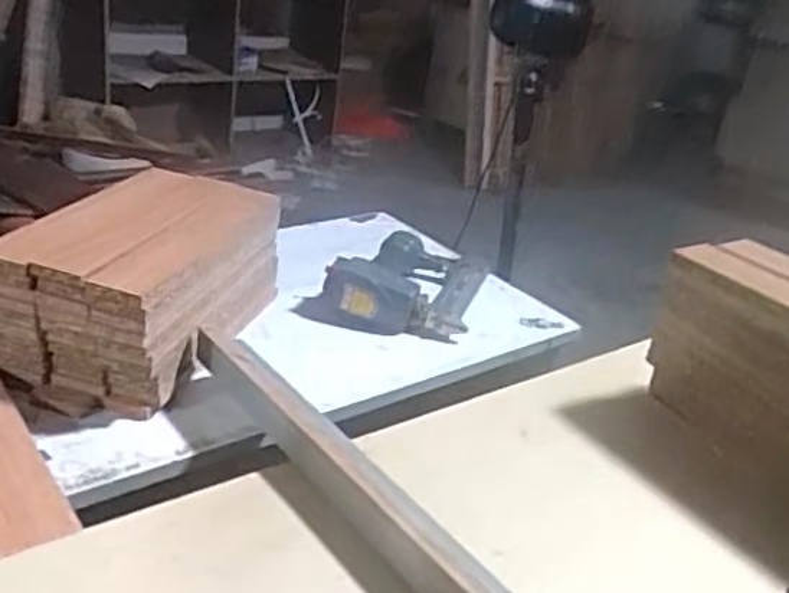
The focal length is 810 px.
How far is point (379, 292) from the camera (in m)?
0.996
